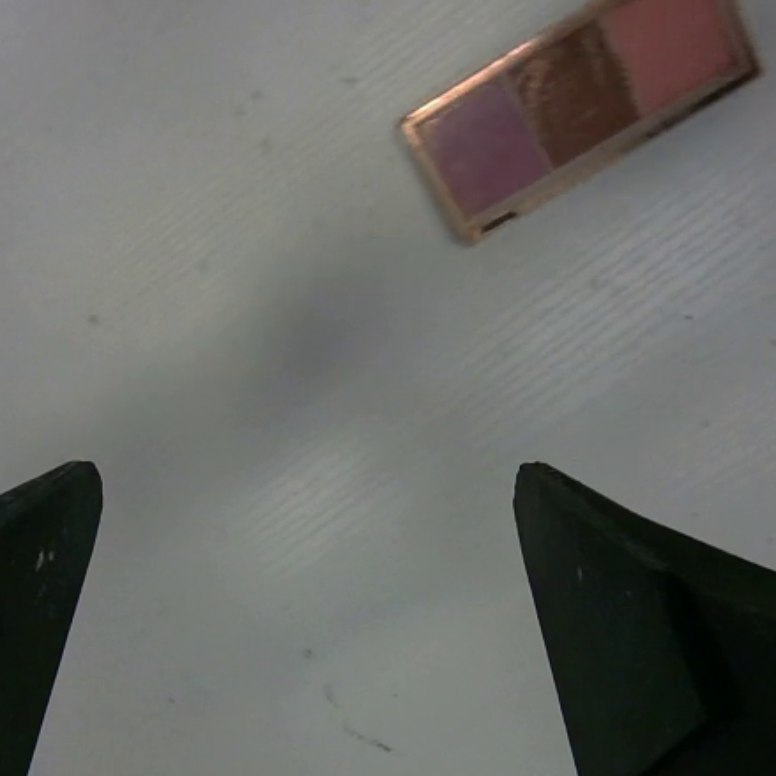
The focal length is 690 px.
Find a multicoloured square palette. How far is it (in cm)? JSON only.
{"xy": [522, 131], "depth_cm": 21.9}
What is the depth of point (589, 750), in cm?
10.8
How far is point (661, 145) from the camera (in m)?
0.22
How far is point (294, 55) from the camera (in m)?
0.22
